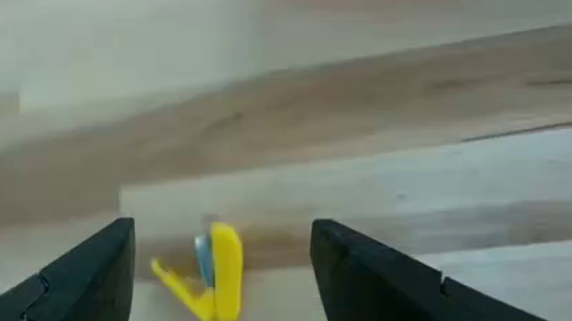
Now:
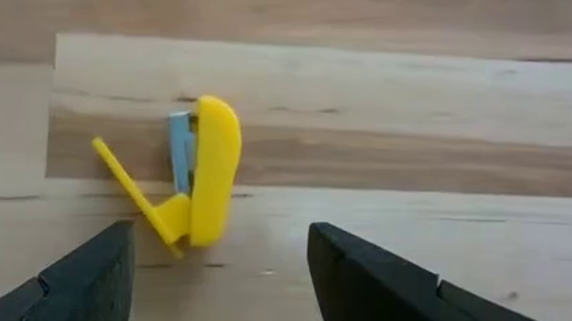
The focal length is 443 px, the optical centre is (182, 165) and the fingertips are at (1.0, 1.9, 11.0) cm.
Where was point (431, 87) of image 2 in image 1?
[391, 177]
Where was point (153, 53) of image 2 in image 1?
[184, 190]
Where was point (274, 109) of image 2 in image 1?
[271, 215]
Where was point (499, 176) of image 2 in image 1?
[455, 237]
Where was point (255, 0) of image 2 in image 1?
[248, 138]
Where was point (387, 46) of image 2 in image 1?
[351, 153]
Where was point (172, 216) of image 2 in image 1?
[205, 304]
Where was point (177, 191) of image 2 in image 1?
[207, 286]
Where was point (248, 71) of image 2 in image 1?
[250, 190]
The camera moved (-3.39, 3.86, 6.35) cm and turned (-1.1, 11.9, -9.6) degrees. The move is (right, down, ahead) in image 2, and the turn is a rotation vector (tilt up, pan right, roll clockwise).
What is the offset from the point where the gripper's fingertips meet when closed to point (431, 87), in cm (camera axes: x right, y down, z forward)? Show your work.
In image 1: (391, 177)
Lens distortion: small
Without the rotation = (391, 177) rotated by (1.1, -11.9, 9.6) degrees = (284, 193)
Parallax in x = 284 − 431 = -147 px
Pixels from centre = 284 − 182 = 102 px
Depth = (focal length × move right − pixels from centre × move ahead) / parallax = (443 × (-3.39) − 102 × 6.35) / (-147) = (-1501.77 − 647.7) / (-147) = -2149.47 / (-147) = 14.6 cm
Right of the camera = (x − centre x) × depth / focal length = (431 − 182) × 14.6 / 443 = 8.2 cm
Down from the camera = (y − centre y) × depth / focal length = (87 − 165) × 14.6 / 443 = -2.6 cm
From the fingertips = (right, down, depth) − fingertips = (8.2, -2.6, 14.6) − (1.0, 1.9, 11.0) = (7.2, -4.5, 3.6) cm
If I closed now, would that point be between the fingertips? no
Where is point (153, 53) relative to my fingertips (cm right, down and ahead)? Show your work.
In image 1: (184, 190)
Lens distortion: small
Without the rotation = (184, 190) rotated by (1.1, -11.9, 9.6) degrees = (88, 174)
Parallax in y = 174 − 53 = 121 px
Pixels from centre = 174 − 165 = 9 px
Depth = (focal length × move down − pixels from centre × move ahead) / parallax = (443 × 3.86 − 9 × 6.35) / 121 = (1709.98 − 57.15) / 121 = 1652.83 / 121 = 13.7 cm
Right of the camera = (x − centre x) × depth / focal length = (153 − 182) × 13.7 / 443 = -0.9 cm
Down from the camera = (y − centre y) × depth / focal length = (53 − 165) × 13.7 / 443 = -3.5 cm
From the fingertips = (right, down, depth) − fingertips = (-0.9, -3.5, 13.7) − (1.0, 1.9, 11.0) = (-1.9, -5.4, 2.7) cm
If I closed now, would that point be between the fingertips? no
